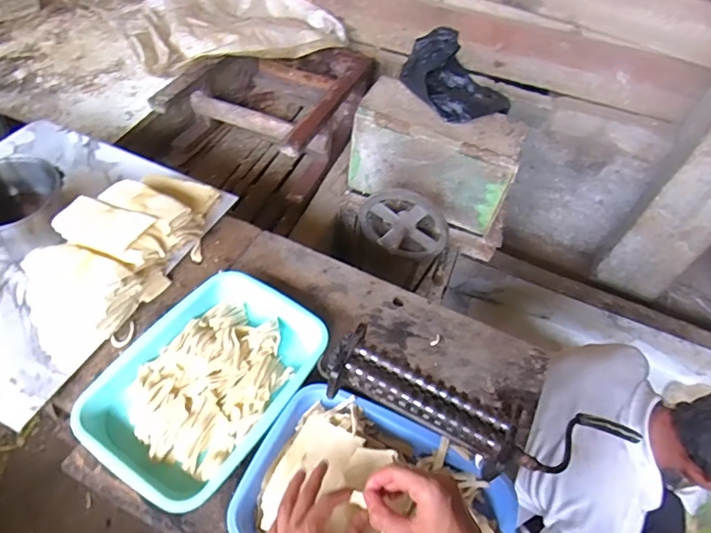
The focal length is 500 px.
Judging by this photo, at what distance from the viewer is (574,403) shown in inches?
41.42

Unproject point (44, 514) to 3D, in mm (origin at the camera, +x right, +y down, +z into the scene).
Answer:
(-840, 669, 1356)

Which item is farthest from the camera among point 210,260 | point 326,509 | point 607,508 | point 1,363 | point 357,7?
point 357,7

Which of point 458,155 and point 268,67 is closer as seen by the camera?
point 458,155

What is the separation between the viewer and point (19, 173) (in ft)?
2.734

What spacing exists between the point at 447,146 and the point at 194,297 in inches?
23.22

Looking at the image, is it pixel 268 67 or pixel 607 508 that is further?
pixel 268 67

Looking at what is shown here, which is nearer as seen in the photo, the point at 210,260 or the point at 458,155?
the point at 210,260

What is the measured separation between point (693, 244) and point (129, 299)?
5.667 feet

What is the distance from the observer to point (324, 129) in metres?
1.419

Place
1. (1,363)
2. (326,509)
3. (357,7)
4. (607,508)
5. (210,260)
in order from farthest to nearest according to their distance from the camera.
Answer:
(357,7) > (607,508) > (210,260) > (1,363) > (326,509)

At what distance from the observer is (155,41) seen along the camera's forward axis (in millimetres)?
1548

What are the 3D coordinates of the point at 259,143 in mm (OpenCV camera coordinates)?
(-313, -404, 1641)

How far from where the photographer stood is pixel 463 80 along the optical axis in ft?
3.632

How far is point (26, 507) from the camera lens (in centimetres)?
136.0

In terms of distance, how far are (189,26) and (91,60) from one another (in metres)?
0.323

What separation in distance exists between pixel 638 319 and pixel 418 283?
859 mm

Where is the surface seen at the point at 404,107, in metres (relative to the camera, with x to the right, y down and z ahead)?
(0.103, -0.335, 1.058)

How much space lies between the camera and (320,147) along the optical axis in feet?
4.775

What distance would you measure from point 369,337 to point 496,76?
52.43 inches

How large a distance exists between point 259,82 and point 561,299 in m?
1.281

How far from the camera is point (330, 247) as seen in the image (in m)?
1.287

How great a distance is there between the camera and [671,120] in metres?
1.676
